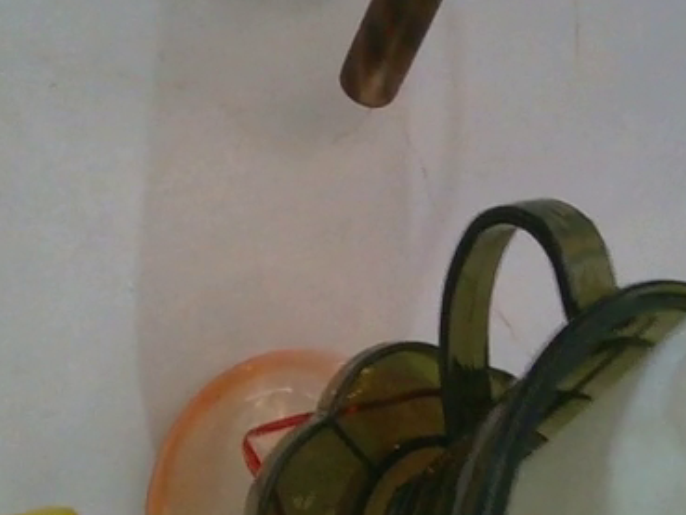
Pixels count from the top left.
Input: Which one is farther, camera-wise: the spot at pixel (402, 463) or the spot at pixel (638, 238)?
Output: spot at pixel (638, 238)
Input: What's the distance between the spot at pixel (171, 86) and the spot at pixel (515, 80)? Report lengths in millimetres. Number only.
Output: 169
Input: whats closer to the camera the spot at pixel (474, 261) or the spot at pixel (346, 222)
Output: spot at pixel (474, 261)
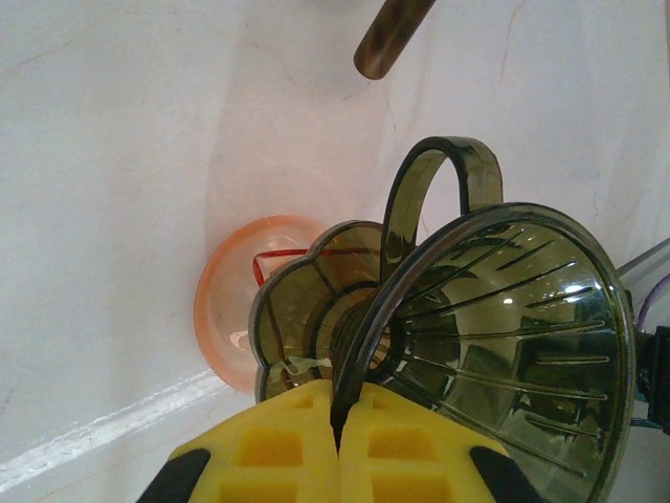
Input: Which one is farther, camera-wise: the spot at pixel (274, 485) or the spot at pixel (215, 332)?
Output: spot at pixel (215, 332)
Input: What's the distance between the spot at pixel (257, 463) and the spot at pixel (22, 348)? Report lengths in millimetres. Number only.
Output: 174
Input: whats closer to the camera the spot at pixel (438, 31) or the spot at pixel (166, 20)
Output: spot at pixel (166, 20)
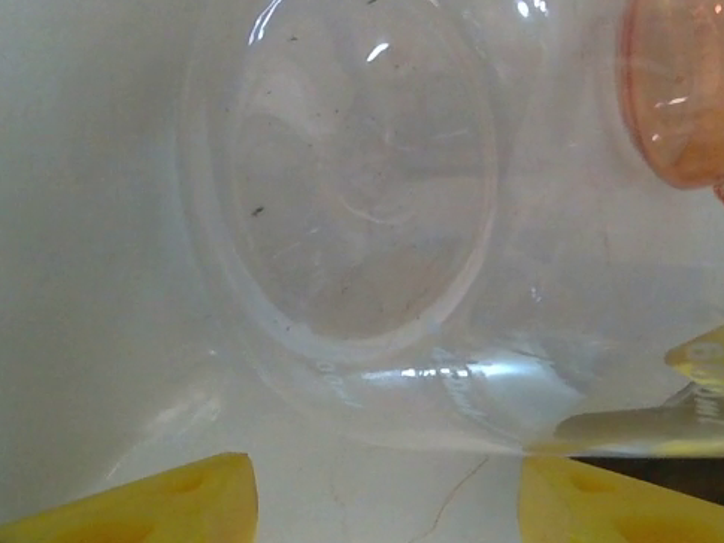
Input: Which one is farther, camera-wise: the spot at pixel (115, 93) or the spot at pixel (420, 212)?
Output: spot at pixel (420, 212)
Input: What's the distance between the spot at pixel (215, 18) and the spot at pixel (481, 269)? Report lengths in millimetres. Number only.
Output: 97
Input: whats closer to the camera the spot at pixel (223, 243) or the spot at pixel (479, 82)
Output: spot at pixel (223, 243)
